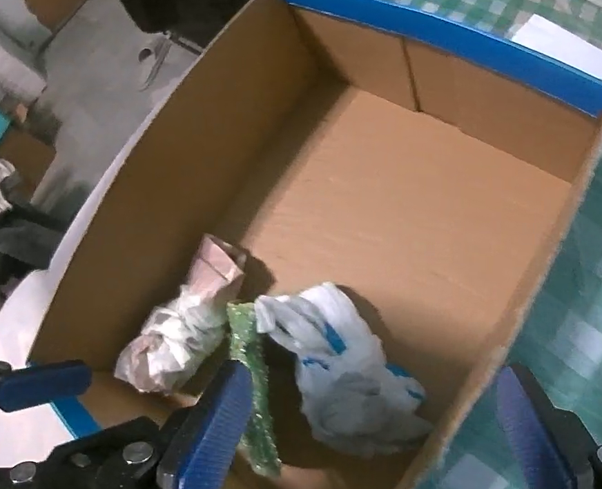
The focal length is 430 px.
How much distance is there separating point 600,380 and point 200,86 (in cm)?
31.2

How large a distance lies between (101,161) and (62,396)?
154.5 cm

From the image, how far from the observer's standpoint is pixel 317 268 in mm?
293

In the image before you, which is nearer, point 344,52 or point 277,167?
point 344,52

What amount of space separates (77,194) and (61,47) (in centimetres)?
120.8

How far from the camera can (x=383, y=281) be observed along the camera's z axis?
0.273m

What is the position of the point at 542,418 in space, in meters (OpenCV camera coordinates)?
(0.052, 0.039, 0.077)

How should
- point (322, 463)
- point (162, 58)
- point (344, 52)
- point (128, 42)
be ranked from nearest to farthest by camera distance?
point (322, 463) → point (344, 52) → point (162, 58) → point (128, 42)

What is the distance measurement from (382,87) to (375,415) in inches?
8.90

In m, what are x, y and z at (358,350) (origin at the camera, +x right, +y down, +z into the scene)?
(0.031, 0.059, 0.230)

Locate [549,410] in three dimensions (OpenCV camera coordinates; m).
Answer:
(0.055, 0.038, 0.079)

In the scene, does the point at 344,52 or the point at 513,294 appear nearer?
the point at 513,294

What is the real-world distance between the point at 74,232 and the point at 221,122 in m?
0.223

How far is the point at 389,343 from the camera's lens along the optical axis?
0.854 ft

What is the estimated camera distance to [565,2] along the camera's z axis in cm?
61.2

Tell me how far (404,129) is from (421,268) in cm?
10.6

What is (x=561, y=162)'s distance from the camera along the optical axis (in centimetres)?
22.8

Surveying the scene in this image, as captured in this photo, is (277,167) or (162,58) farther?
(162,58)

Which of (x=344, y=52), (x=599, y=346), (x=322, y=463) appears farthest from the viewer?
(x=344, y=52)

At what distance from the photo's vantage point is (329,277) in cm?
28.7

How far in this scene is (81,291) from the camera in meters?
0.253

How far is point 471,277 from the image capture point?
0.252 metres

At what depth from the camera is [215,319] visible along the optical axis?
0.920ft
